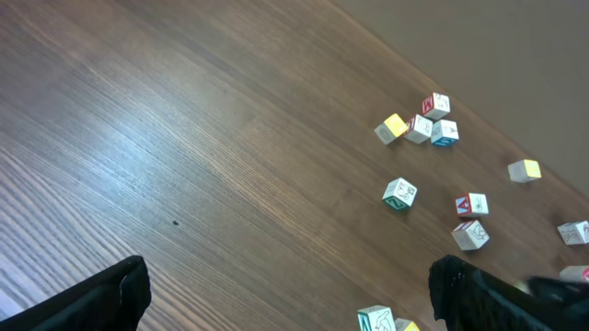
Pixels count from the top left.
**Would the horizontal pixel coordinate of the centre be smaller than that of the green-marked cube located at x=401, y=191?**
yes

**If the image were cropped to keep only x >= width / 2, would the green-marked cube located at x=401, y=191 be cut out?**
no

